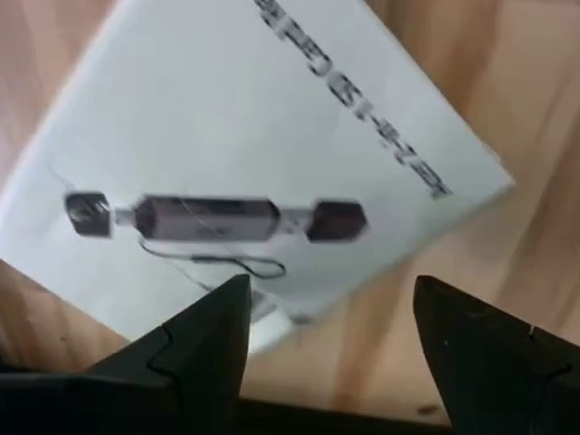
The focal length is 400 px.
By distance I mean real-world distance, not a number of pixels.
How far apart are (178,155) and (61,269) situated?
5.8cm

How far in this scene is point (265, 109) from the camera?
87 mm

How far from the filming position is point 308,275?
4.34 inches

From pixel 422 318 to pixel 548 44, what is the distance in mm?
68

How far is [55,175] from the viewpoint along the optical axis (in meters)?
0.104

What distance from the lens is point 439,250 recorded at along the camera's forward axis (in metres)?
0.118

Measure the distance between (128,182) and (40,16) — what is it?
4.5 centimetres

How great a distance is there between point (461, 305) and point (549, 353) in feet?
0.071

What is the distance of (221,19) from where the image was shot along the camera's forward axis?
0.262 feet

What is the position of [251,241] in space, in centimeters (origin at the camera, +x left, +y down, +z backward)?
(1.0, 0.6, -10.6)

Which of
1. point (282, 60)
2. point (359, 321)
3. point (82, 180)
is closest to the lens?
point (282, 60)

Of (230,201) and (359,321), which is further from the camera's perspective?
(359,321)

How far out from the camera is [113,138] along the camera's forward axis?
3.83 inches

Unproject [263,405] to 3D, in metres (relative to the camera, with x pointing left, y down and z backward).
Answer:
(0.011, 0.080, -0.169)

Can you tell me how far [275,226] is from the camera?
0.335ft

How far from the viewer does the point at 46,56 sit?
0.343 ft

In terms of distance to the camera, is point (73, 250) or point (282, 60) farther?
point (73, 250)

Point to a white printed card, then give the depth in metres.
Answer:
(257, 157), 0.093 metres
